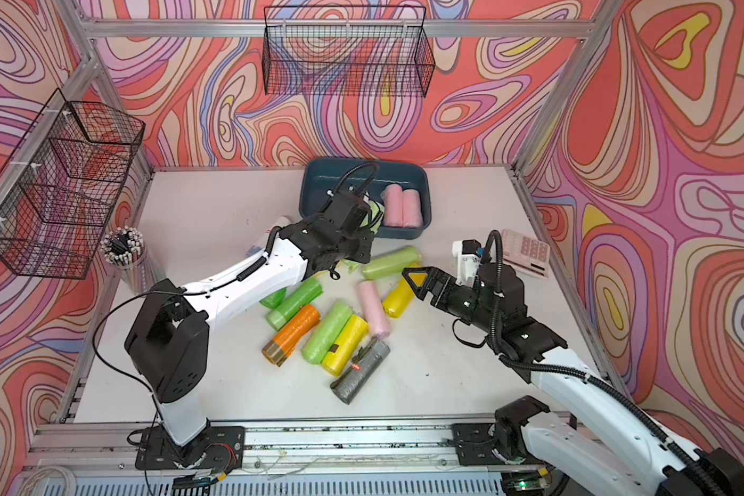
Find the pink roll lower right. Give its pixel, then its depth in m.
(411, 214), 1.066 m
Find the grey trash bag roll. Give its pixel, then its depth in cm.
(352, 382), 79.7 cm
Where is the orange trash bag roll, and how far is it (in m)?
(307, 318), 0.877 m
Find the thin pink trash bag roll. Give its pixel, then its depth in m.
(371, 299), 0.905 m
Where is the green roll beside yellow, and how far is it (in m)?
(334, 322), 0.868 m
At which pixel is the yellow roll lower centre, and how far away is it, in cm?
(336, 362), 82.2 cm
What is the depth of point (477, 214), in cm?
111.0
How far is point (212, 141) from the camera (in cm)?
118.5
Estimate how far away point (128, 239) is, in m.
0.840
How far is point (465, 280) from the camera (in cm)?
73.3
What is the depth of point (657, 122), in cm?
75.7
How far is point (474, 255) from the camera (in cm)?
73.3
